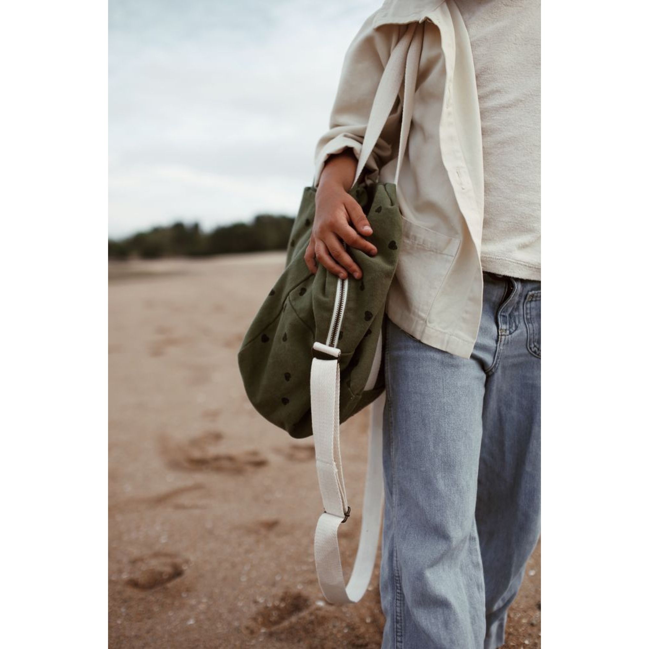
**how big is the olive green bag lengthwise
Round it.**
71 cm.

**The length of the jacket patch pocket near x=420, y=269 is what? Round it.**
11 cm.

